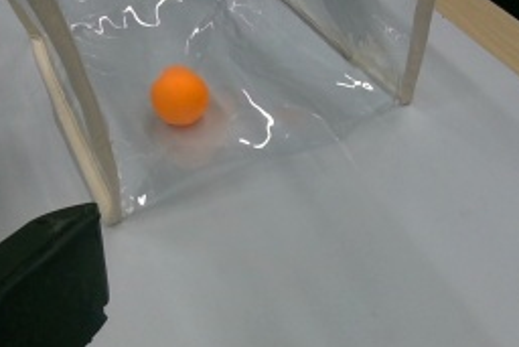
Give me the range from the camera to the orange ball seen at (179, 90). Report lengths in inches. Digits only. 11.9
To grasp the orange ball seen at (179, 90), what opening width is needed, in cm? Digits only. 3.9
